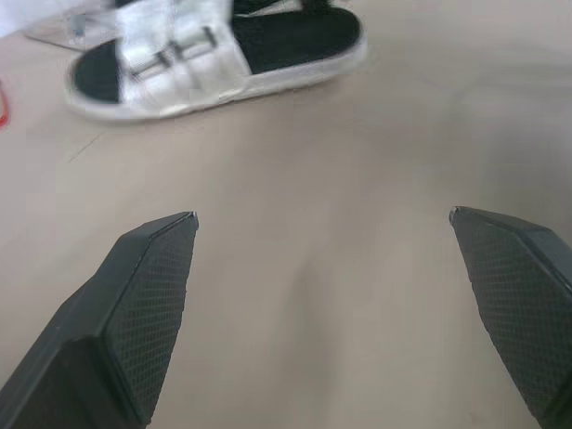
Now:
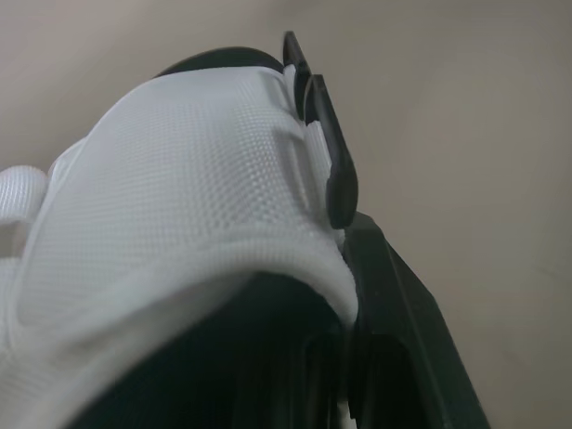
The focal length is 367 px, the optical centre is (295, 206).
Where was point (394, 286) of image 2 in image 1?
on the gripper
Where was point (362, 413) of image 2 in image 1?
out of view
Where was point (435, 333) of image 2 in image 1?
on the gripper
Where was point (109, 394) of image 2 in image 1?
on the gripper
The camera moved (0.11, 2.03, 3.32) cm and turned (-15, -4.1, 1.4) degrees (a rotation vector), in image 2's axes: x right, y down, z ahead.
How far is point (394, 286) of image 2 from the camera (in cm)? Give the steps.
Match in image 1: it moves with the camera, so can't triangulate
Depth by eye ≈ 6.3 cm
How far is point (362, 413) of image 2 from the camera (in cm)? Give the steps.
Match in image 1: out of view, so can't triangulate
Depth by eye ≈ 6.2 cm
